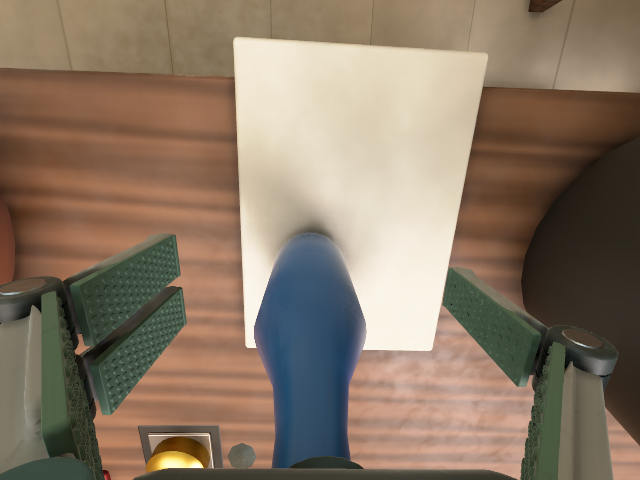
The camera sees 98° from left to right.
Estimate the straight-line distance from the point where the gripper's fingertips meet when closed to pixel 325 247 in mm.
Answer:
46

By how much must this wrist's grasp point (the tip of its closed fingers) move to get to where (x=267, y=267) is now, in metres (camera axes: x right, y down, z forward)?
(-0.047, -0.001, 0.089)

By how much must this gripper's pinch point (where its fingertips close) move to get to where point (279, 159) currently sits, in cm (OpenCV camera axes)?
(-3.1, -9.5, 6.1)

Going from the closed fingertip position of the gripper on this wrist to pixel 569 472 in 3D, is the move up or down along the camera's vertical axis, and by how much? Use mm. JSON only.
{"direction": "down", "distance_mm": 23}

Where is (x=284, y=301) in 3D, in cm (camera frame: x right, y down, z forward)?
(-1.8, 3.2, 14.2)

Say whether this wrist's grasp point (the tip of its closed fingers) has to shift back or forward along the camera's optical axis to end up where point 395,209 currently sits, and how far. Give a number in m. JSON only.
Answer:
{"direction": "forward", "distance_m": 0.077}

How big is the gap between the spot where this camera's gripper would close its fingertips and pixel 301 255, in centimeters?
2.6

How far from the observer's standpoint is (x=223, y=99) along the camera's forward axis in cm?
23.0

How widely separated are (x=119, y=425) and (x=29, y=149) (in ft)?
1.018

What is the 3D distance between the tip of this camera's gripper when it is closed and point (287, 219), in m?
0.092

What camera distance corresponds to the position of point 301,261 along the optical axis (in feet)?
0.591

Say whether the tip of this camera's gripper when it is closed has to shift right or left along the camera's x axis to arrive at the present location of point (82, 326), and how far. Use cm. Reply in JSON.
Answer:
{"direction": "left", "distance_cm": 8.5}

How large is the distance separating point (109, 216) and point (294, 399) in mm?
254

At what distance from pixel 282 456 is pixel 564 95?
330mm

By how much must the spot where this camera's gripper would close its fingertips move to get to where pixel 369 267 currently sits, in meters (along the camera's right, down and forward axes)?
(0.051, -0.001, 0.092)

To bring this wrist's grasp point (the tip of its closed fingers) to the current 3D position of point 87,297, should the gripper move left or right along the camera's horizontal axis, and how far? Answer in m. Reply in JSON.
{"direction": "left", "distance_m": 0.082}

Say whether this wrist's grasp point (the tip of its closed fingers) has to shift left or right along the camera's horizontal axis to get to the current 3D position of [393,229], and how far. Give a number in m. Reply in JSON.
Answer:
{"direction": "right", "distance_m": 0.071}

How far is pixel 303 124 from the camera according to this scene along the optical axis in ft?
0.745

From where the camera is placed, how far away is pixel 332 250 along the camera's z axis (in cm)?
21.6

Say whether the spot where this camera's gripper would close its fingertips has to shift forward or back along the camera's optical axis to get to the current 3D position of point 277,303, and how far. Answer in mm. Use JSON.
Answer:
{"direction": "back", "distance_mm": 30}
